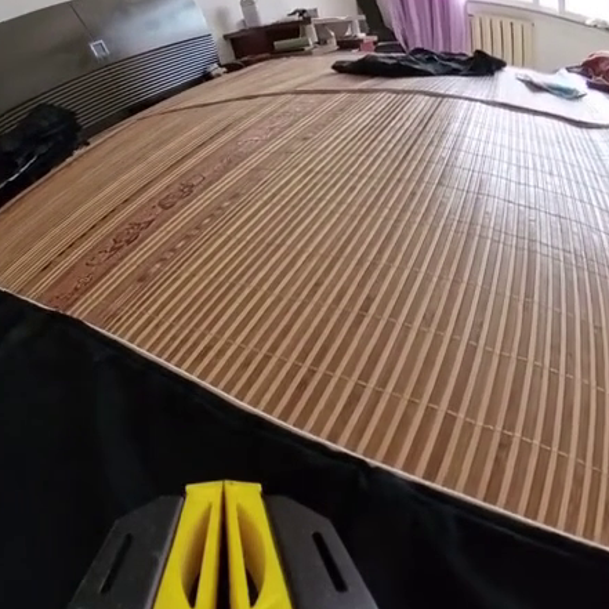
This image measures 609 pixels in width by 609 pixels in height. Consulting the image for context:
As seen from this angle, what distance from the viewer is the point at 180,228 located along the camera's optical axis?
556mm

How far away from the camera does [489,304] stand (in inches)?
13.93

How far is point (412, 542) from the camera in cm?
18.3

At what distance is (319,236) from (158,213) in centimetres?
30.0

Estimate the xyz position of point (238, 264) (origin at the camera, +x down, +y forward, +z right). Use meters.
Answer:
(-0.047, 0.452, -0.074)

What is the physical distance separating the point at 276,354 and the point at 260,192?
0.34 m

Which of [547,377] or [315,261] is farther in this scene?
[315,261]

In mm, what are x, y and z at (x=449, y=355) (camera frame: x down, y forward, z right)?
(35, 309, 117)

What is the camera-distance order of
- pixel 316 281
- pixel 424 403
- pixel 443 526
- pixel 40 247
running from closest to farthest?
pixel 443 526, pixel 424 403, pixel 316 281, pixel 40 247

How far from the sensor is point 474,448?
9.52 inches

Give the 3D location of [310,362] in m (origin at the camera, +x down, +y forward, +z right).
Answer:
(0.047, 0.322, 0.005)

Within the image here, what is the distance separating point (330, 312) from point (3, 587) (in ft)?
1.18

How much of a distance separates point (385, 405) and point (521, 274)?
0.23 m

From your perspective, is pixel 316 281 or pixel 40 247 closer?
pixel 316 281

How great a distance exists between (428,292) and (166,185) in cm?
55.8

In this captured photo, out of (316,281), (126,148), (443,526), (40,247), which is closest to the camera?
(443,526)

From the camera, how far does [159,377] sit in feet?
1.02

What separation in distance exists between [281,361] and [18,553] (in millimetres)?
265

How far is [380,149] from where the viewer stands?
0.68 m

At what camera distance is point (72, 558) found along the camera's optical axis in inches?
7.40

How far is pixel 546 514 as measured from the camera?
0.20 metres

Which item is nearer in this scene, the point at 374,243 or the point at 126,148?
the point at 374,243

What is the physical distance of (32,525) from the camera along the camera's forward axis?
0.683 ft
